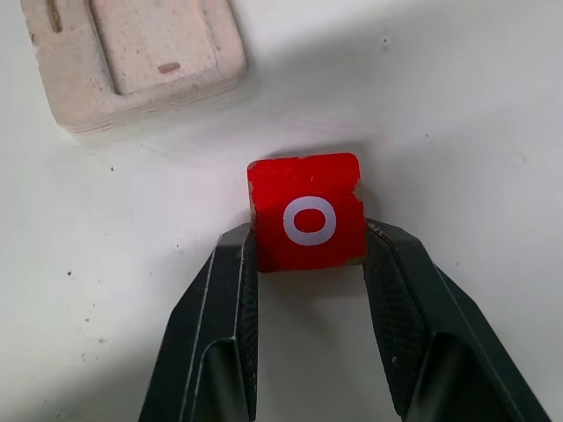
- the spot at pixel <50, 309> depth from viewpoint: 10.7 cm
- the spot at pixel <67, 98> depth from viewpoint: 10.2 cm
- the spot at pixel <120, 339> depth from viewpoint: 10.6 cm
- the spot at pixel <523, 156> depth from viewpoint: 12.0 cm
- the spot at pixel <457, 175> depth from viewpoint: 11.7 cm
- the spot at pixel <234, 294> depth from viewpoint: 6.6 cm
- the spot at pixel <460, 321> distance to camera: 6.1 cm
